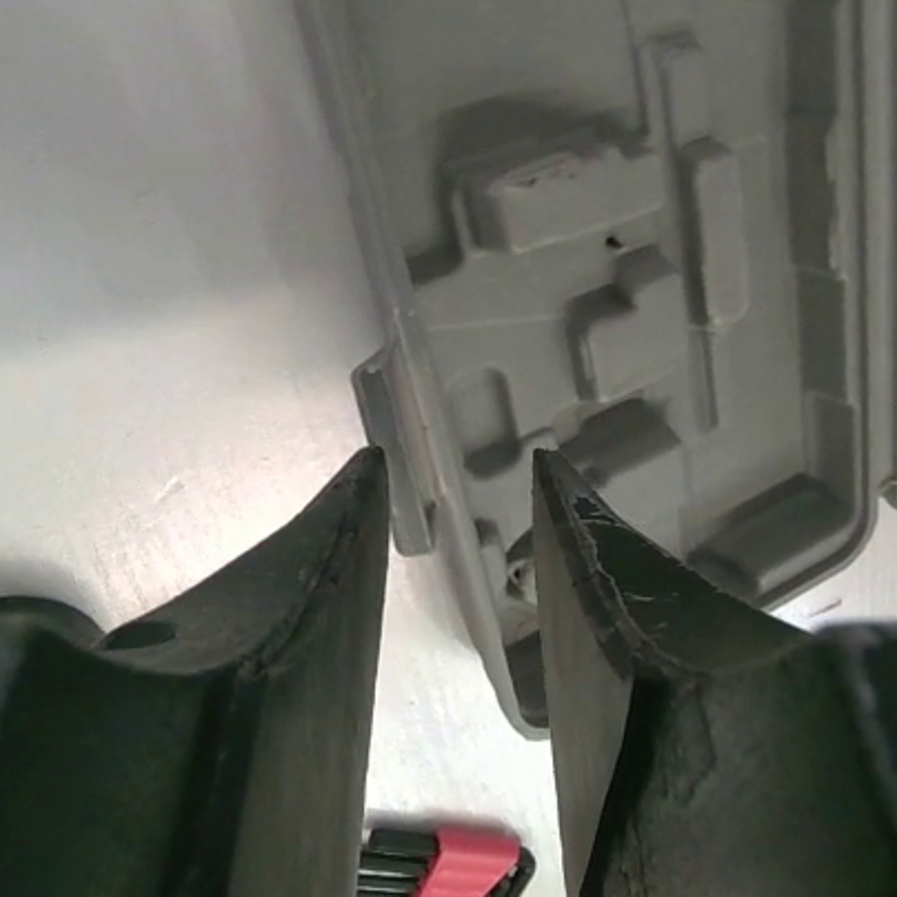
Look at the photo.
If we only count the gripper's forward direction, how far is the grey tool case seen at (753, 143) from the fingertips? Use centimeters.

8.8 cm

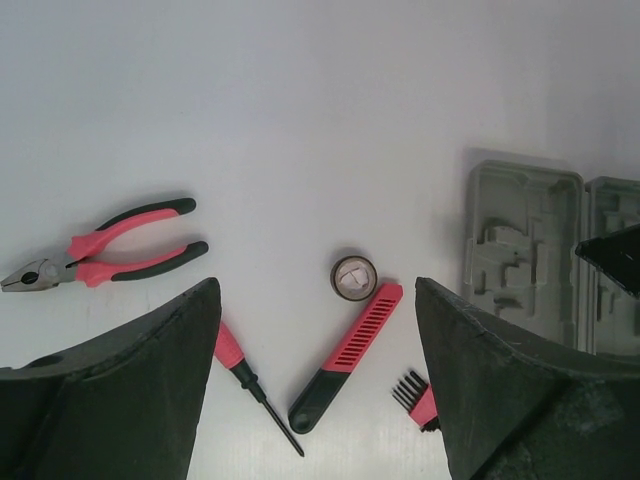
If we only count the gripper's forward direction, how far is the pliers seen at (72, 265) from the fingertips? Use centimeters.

10.8 cm

